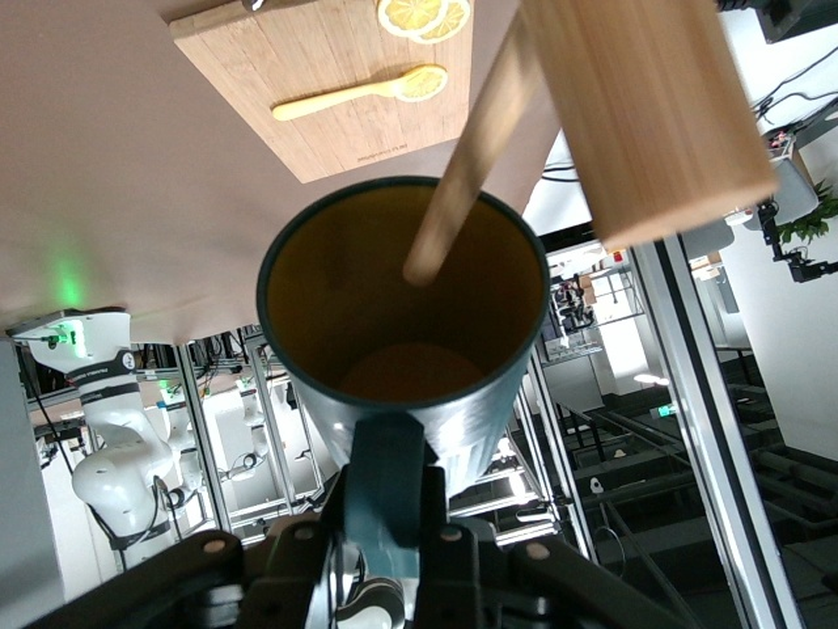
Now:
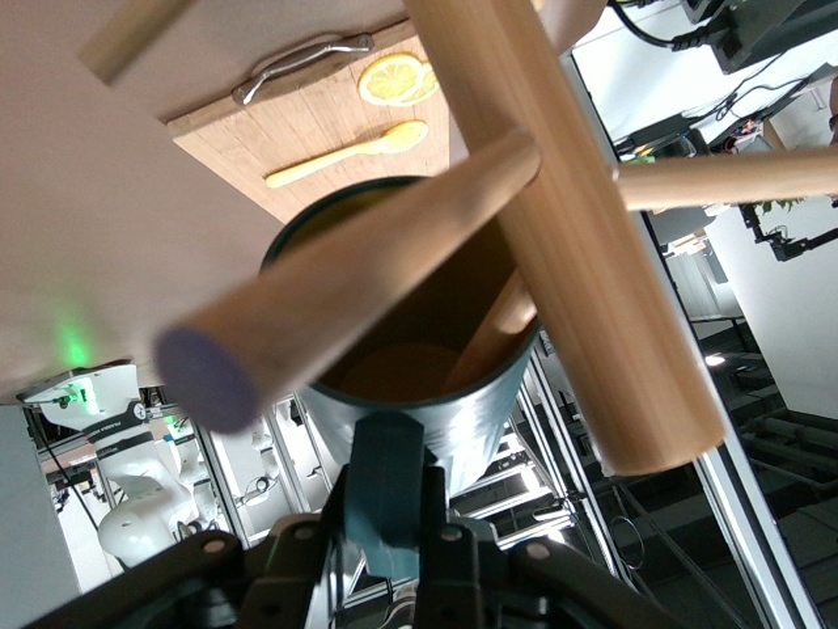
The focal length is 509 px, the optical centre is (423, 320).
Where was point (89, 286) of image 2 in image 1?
[83, 212]
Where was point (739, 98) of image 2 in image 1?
[774, 104]
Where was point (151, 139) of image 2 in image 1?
[152, 41]
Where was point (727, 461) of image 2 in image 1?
[725, 456]
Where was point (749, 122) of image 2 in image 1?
[781, 134]
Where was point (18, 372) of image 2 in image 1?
[8, 303]
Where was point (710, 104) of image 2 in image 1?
hidden
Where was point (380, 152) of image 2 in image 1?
[395, 97]
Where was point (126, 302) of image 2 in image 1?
[121, 238]
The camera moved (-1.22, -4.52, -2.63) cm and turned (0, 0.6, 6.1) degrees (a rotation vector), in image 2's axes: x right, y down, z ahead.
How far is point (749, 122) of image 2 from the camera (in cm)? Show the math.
Same point in image 1: (781, 134)
Lens distortion: small
Corrected for the turn = (781, 134) rotated by (0, -0.6, -6.1) degrees = (752, 99)
Shift in y = 99 - 122 = -23 px
Pixels from centre = 99 - 320 = -221 px
Depth = (focal length * move down - pixels from centre * move ahead) / shift = (509 * (-4.52) - (-221) * (-2.63)) / (-23) = (-2300.68 - 581.23) / (-23) = -2881.91 / (-23) = 125.3 cm
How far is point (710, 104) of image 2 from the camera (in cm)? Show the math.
Same point in image 1: hidden, so can't triangulate
Estimated depth: about 100.6 cm
